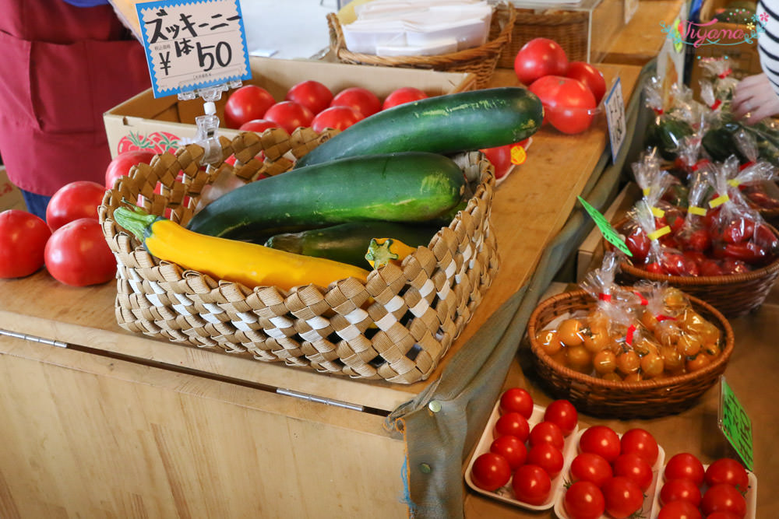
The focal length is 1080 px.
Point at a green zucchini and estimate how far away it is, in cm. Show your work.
Pixel: (336, 196)
Opposite edges: (189, 222), (463, 175)
Apparent size = sqrt((463 - 189)^2 + (222 - 175)^2) = 278 px
Real size ≈ 26.0 cm
Depth = focal length * real size / apparent size = 1080 * 26.0 / 278 = 101.0 cm
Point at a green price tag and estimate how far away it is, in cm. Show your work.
Pixel: (735, 423)
Opposite edges: (720, 376), (750, 469)
Apparent size = sqrt((750 - 720)^2 + (469 - 376)^2) = 98 px
Real size ≈ 10.1 cm
Depth = focal length * real size / apparent size = 1080 * 10.1 / 98 = 111.3 cm
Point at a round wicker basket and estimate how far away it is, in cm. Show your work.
Pixel: (622, 391)
Opposite edges: (534, 355), (714, 383)
Apparent size = sqrt((714 - 534)^2 + (383 - 355)^2) = 182 px
Real size ≈ 19.5 cm
Depth = focal length * real size / apparent size = 1080 * 19.5 / 182 = 115.7 cm
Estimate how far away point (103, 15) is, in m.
1.638
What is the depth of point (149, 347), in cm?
103.3
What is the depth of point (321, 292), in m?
0.883
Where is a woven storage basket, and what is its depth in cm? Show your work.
Pixel: (301, 315)
Opposite edges: (108, 243), (476, 306)
Apparent size = sqrt((476 - 108)^2 + (306 - 243)^2) = 373 px
Real size ≈ 32.3 cm
Depth = focal length * real size / apparent size = 1080 * 32.3 / 373 = 93.5 cm
